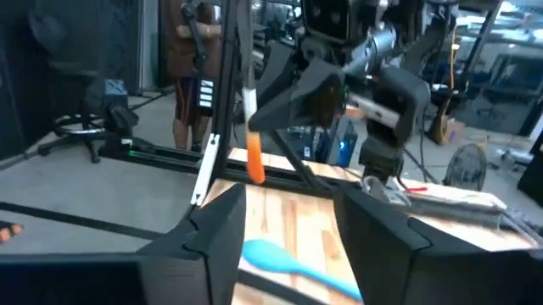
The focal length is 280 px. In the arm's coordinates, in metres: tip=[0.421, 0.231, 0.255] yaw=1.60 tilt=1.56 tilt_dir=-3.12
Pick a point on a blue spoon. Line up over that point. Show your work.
Blue spoon: pixel (288, 259)
Where the gripper would land: below the image
Offset right in the image ≈ 0.046 m
Offset up in the image ≈ 0.234 m
Image right, in the arm's axes = (cos(yaw), sin(yaw)) = (cos(1.60), sin(1.60)) = (-0.029, 1.000)
Image up, in the arm's axes = (-sin(yaw), cos(yaw)) = (-1.000, -0.029)
Move = offset right × image right + offset up × image up = 0.046 × (-0.029, 1.000) + 0.234 × (-1.000, -0.029) = (-0.235, 0.039) m
Target = tip + move = (0.421, 0.231) + (-0.235, 0.039) = (0.186, 0.270) m
Length of the move = √((-0.235)² + 0.039²) = 0.238 m
Lined up already (within 0.02 m)? 0.238 ≥ 0.02, so no
